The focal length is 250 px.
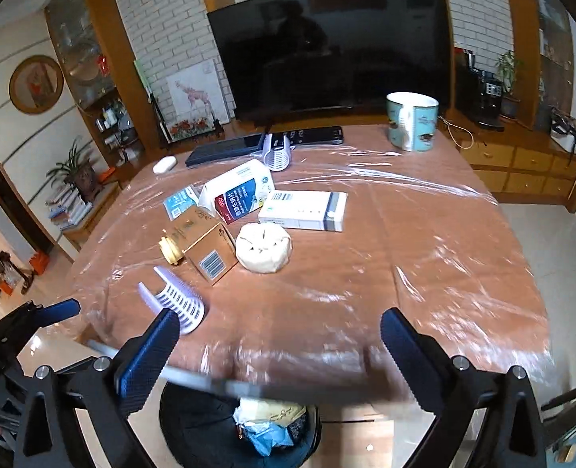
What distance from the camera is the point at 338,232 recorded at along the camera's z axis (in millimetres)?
266

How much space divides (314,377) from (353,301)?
74 mm

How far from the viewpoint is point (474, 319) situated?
0.16 meters

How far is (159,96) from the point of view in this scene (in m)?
1.50

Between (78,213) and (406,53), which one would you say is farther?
(78,213)

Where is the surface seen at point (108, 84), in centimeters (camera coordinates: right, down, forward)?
(-133.4, -115.2, 122.2)

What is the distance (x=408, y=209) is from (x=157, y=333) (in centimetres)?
27.9

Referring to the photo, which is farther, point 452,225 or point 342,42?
point 342,42

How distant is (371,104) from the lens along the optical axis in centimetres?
115.9

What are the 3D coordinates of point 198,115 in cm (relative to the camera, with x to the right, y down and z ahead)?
(-56.3, -76.5, 137.3)

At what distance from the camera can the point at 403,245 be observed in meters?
0.24

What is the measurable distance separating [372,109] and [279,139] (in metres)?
1.11

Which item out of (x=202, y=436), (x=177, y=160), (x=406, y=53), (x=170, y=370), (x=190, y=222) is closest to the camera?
(x=170, y=370)

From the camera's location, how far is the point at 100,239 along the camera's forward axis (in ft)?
1.21

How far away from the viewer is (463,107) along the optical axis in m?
1.06

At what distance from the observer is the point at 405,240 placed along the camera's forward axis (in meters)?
0.24

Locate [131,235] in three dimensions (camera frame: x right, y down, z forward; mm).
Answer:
(-259, -1, 351)

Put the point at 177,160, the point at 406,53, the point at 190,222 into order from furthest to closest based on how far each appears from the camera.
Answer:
the point at 406,53
the point at 177,160
the point at 190,222

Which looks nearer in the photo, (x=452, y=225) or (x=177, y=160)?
(x=452, y=225)

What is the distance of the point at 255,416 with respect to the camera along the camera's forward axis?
1.128ft

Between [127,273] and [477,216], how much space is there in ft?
1.52

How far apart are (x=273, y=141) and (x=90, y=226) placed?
1529 millimetres

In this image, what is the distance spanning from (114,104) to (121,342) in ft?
6.95
